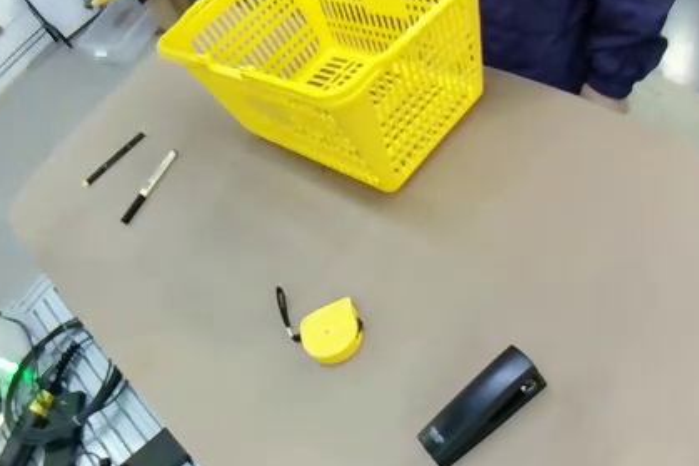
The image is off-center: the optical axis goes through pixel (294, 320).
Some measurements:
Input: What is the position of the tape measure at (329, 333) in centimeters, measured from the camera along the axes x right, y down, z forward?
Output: (3.4, 1.1, 59.3)
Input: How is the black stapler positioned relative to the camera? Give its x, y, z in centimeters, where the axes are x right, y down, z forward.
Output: (17.5, 4.6, 46.5)
